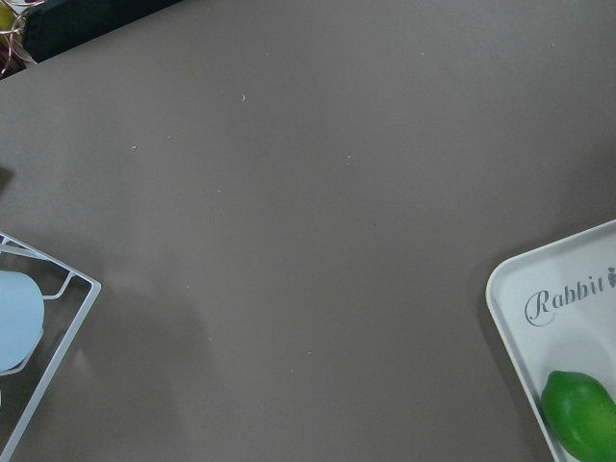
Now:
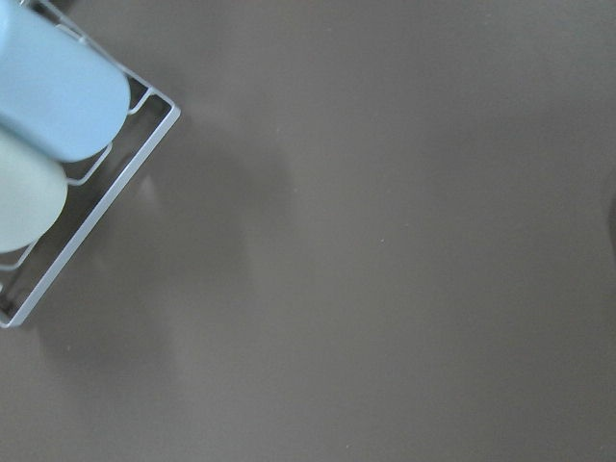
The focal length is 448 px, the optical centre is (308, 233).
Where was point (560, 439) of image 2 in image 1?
out of view
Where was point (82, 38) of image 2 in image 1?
[4, 240]
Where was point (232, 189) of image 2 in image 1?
[156, 347]
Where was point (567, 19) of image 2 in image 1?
[414, 149]
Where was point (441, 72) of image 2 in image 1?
[319, 212]
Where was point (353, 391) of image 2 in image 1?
out of view
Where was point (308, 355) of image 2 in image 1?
out of view
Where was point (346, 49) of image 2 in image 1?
[236, 206]
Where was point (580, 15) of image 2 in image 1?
[424, 143]
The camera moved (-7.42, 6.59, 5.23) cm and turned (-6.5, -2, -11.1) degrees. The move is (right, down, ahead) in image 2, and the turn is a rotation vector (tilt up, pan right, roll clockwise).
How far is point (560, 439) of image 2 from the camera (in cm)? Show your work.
Same point in image 1: out of view, so can't triangulate
Estimated depth ≈ 32.3 cm
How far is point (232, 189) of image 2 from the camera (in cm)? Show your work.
Same point in image 1: (156, 347)
Lens distortion: small
Without the rotation = (156, 347) rotated by (6.5, 2, 11.1) degrees = (162, 265)
Shift in y = 265 − 189 = 76 px
Pixels from centre = 265 − 233 = 32 px
Depth = (focal length × move down − pixels from centre × move ahead) / shift = (448 × 6.59 − 32 × 5.23) / 76 = (2952.32 − 167.36) / 76 = 2784.96 / 76 = 36.6 cm
